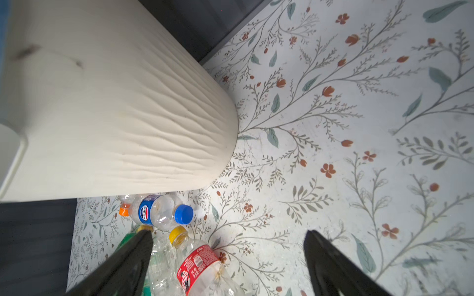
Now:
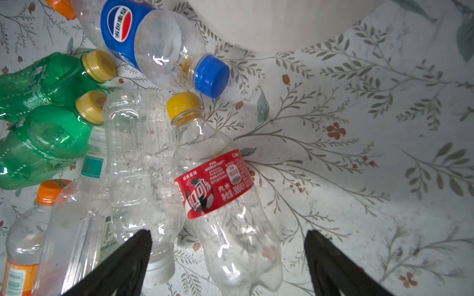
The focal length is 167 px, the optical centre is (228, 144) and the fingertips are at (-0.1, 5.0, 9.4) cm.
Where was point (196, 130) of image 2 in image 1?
[183, 245]
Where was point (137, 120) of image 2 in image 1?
[159, 254]
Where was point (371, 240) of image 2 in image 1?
[295, 266]
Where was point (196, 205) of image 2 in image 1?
[185, 287]
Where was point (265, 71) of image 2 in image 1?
[209, 194]
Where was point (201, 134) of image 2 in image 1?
[184, 246]
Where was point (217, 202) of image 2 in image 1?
[192, 280]
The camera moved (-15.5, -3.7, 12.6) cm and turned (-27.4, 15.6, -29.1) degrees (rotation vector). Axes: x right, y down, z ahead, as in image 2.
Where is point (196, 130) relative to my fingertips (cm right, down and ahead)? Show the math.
In image 1: (183, 245)
Lens distortion: small
With the camera's turn undone = (183, 245) rotated by (27.4, -15.6, 29.1) degrees = (113, 119)
Disparity in x = 113 - 196 = -83 px
Pixels from centre = 113 - 228 = -115 px
Depth = (focal length · move right - pixels from centre · move ahead) / disparity = (167 · (-15.5) - (-115) · 12.6) / (-83) = (-2588.5 - (-1449)) / (-83) = -1139.5 / (-83) = 13.7 cm
Right of the camera = (x - centre x) · depth / focal length = (196 - 228) · 13.7 / 167 = -2.6 cm
Down from the camera = (y - centre y) · depth / focal length = (130 - 144) · 13.7 / 167 = -1.1 cm
Offset = (right, down, depth) - fingertips = (-2.6, -1.1, 13.7) - (-0.1, 5.0, 9.4) = (-2.5, -6.1, 4.3) cm
Between the fingers? no
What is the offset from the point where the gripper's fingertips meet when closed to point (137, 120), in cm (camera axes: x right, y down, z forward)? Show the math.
In image 1: (159, 254)
Lens distortion: small, but non-square pixels can throw off triangulation
Depth ≈ 14.0 cm
Right of the camera = (x - centre x) · depth / focal length = (137 - 228) · 14.0 / 167 = -7.6 cm
Down from the camera = (y - centre y) · depth / focal length = (120 - 144) · 14.0 / 167 = -2.0 cm
Offset = (right, down, depth) - fingertips = (-7.6, -2.0, 14.0) - (-0.1, 5.0, 9.4) = (-7.5, -7.0, 4.6) cm
Between the fingers? no
